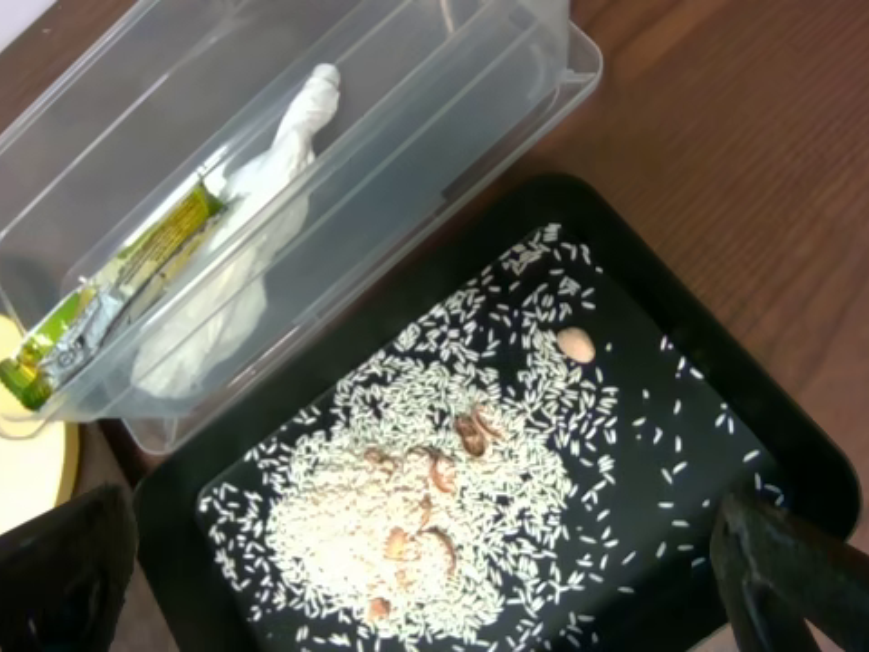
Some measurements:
**Question:** Which of right or left would make the claim 'the yellow-green wrapper at <114, 297> isn't on the gripper's ___' a lie, judging by the camera view?
**Answer:** left

**Question:** Would turning the camera right swing it toward or away from the yellow-green wrapper at <114, 297>?
**Answer:** away from

**Question:** Panning which way, left or right, would carry the white napkin at <234, 236> out of view before it ever reaches the centre?
**Answer:** right

